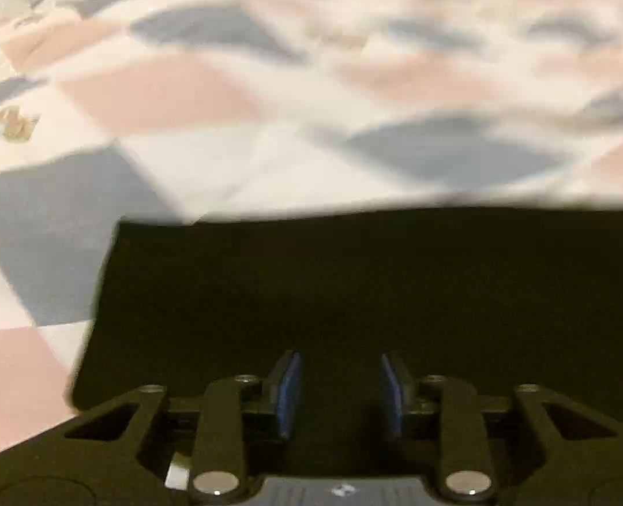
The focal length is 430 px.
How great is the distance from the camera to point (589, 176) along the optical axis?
29.2cm

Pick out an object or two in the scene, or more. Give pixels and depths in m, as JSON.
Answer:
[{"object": "black folded garment", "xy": [438, 303], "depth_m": 0.204}]

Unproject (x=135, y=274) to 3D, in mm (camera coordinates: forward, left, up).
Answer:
(231, 100, -12)

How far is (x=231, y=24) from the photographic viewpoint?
410 mm

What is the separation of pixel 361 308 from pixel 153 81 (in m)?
0.266

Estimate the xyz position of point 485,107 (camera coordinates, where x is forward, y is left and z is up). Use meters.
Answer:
(0.367, -0.162, 0.139)

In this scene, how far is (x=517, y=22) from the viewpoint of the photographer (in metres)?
0.544

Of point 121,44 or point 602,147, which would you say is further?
point 121,44

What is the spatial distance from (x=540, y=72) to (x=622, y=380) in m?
0.417

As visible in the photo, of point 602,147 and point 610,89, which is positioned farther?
point 610,89

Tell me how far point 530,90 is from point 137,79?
39.3cm

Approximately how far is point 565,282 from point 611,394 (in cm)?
6.7

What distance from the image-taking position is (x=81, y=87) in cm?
32.4

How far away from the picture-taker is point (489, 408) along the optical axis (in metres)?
0.087

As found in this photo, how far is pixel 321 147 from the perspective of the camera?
1.025 feet

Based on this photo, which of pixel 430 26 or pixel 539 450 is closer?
pixel 539 450

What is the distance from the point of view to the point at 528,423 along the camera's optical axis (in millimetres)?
74

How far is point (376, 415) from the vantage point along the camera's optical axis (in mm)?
165
